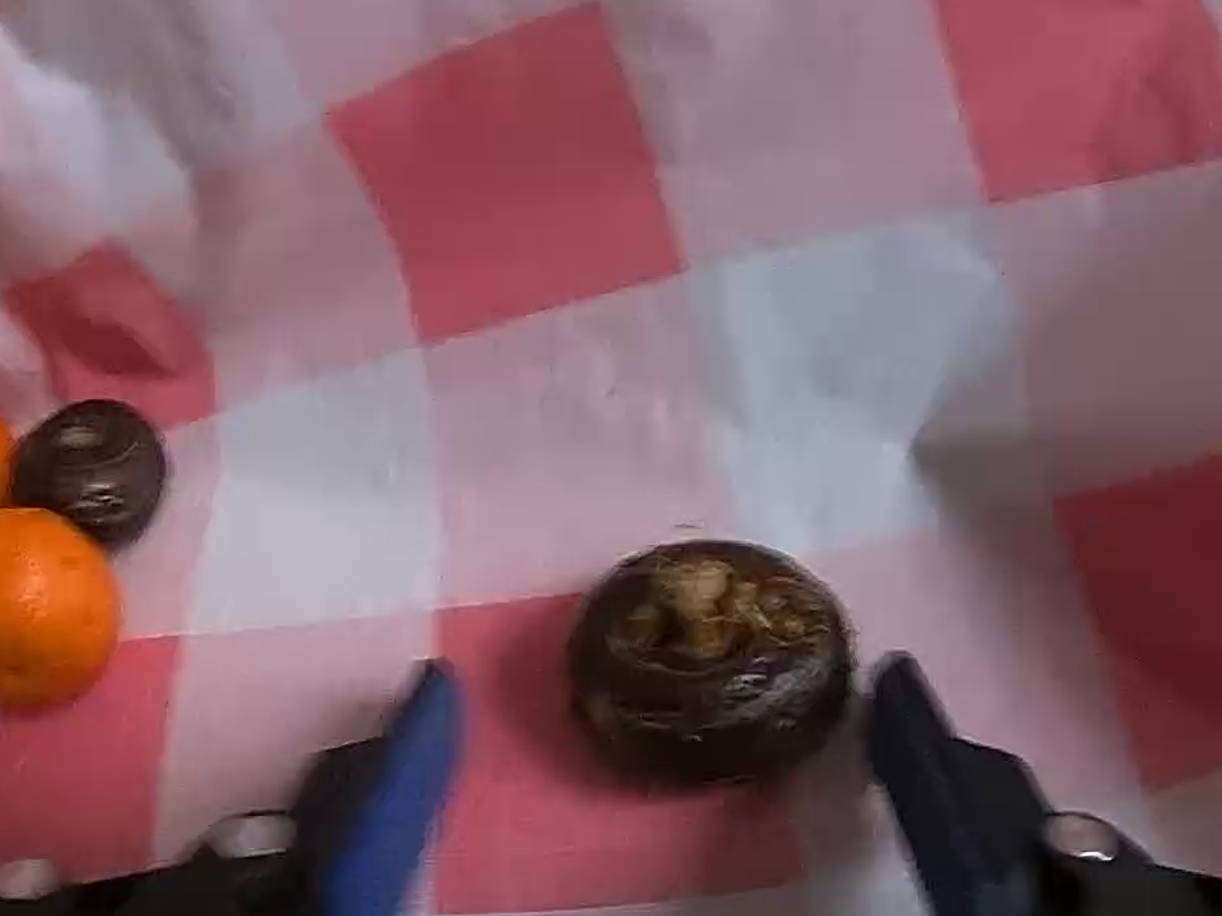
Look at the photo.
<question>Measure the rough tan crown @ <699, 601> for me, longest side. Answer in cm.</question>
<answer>2.4 centimetres.</answer>
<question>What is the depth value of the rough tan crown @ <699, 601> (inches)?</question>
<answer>4.4 inches.</answer>
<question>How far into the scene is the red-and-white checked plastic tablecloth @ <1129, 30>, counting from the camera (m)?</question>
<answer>0.115 metres.</answer>
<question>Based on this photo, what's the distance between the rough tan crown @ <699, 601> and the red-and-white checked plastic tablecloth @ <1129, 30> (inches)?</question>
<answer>4.9 inches.</answer>
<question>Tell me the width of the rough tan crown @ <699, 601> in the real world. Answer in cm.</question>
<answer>1.3 centimetres.</answer>
